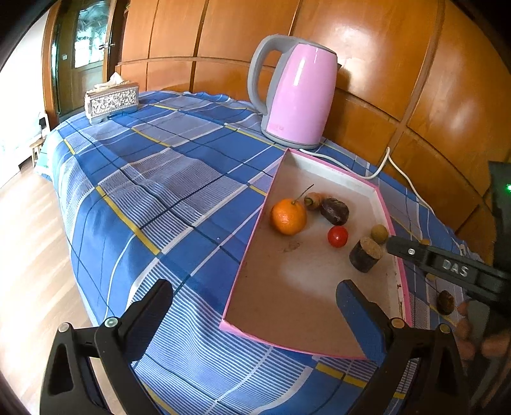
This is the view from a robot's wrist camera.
<question>If the two objects were slid sideways until they lined up along the camera's line of sight, which would block the other from view, the pink kettle or the orange at pixel column 288, row 214?</question>
<answer>The orange.</answer>
<question>If the lens is focused on the pink kettle, should I tell the photographer to turn the focus nearer or farther to sharpen the red tomato at pixel column 338, row 235?</question>
<answer>Nearer.</answer>
<question>If you swept your gaze across the photo from one side edge to the other, which edge, left or right, should you start from to reach the red tomato at pixel column 338, row 235 as early as possible?</question>
<answer>Right.</answer>
